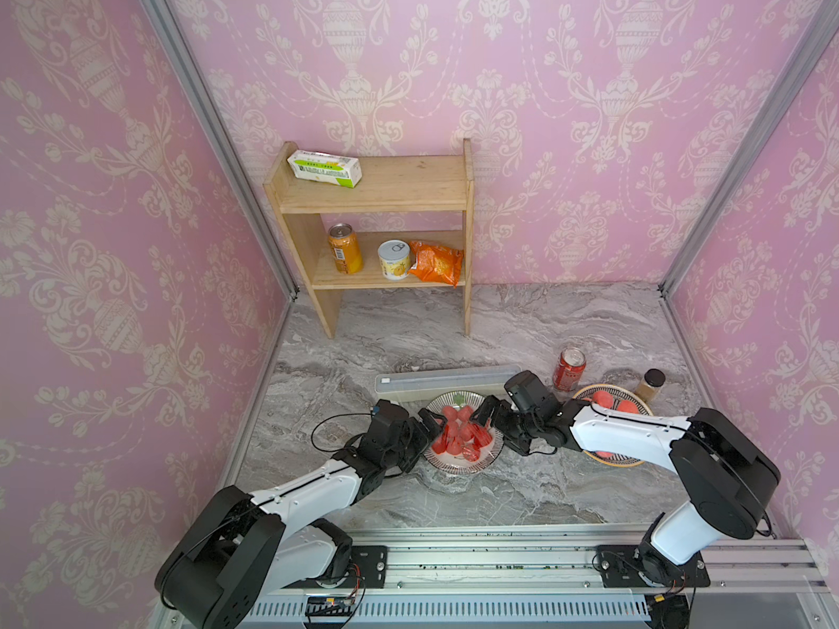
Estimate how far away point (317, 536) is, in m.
0.633
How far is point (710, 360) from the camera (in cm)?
106.9
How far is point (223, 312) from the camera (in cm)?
93.2
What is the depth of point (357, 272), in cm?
94.7
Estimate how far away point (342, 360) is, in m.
1.064
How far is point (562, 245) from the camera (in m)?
1.139
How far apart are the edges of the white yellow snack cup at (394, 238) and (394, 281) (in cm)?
10.3
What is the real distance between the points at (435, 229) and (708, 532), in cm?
86.9
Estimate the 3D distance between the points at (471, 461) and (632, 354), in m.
0.542
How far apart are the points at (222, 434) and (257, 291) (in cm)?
38.3
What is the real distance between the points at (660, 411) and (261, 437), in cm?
96.5
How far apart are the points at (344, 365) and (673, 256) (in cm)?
100.9
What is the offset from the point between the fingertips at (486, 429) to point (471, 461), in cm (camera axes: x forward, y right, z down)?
-3.8, -3.4, 6.0
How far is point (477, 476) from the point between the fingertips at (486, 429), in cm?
10.2
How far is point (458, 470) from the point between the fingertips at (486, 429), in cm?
10.8
